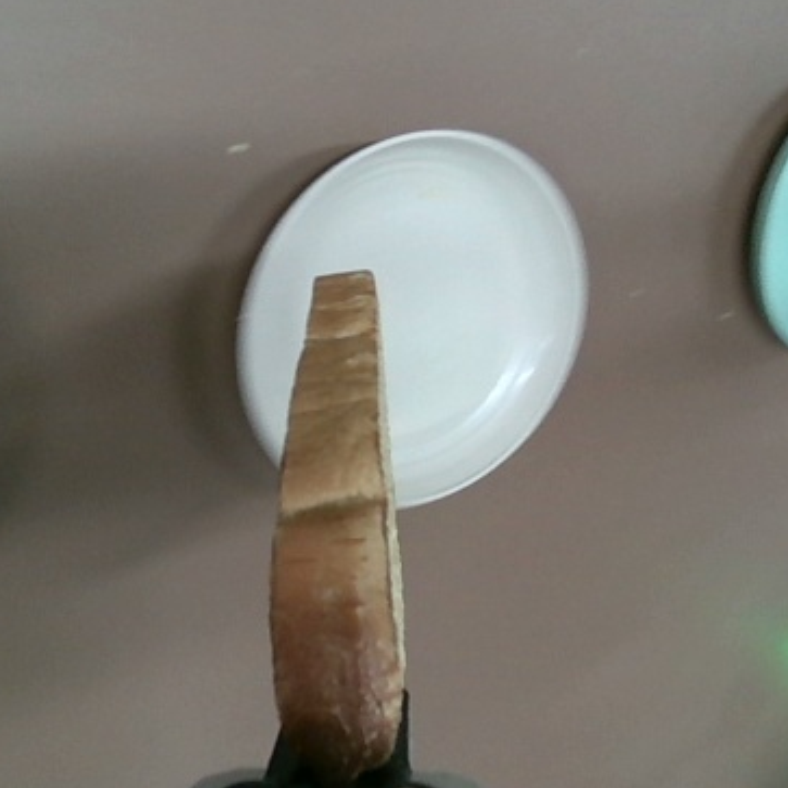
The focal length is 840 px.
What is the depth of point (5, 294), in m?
0.356
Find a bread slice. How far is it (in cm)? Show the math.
Position in the image: (337, 572)
Edges: (277, 532), (394, 525)
Span in pixels = sqrt((394 - 277)^2 + (532 - 525)^2) = 117 px
Actual span: about 1.9 cm
Depth = focal length * actual span / span in pixels = 840 * 1.9 / 117 = 13.6 cm
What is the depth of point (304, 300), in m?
0.414
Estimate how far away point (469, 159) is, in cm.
42.8
